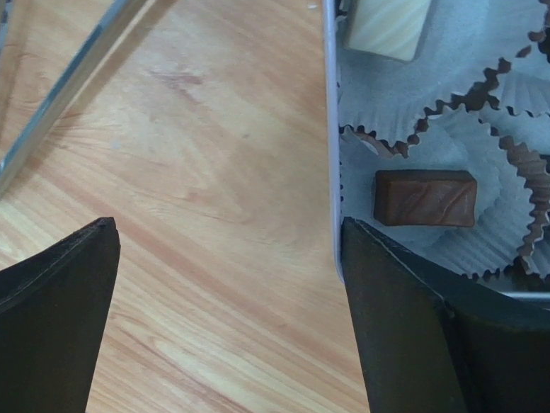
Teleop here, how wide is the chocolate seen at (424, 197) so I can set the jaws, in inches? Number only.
0.8
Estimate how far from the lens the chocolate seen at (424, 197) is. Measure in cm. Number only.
16.9
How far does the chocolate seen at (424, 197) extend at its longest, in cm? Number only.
3.5
